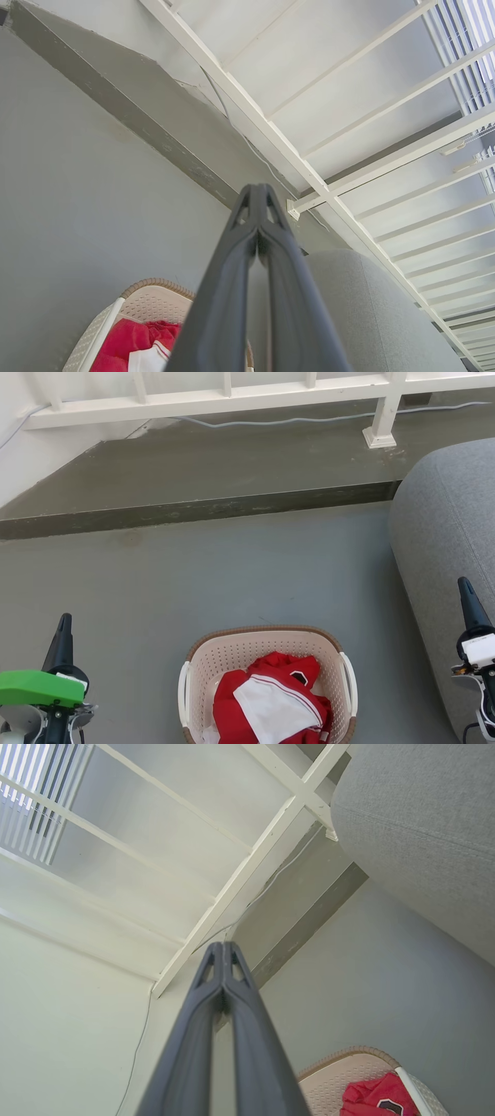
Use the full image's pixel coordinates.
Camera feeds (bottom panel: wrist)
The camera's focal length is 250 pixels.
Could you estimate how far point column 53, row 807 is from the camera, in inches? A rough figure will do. ~22 in.
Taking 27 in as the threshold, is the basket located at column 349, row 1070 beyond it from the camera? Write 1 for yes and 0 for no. 0
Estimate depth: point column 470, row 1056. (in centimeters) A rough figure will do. ~38 cm.
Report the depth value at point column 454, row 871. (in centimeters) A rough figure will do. ~22 cm.
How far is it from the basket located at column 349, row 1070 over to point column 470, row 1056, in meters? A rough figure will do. ~0.17 m.
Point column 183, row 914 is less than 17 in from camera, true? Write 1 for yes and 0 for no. 0
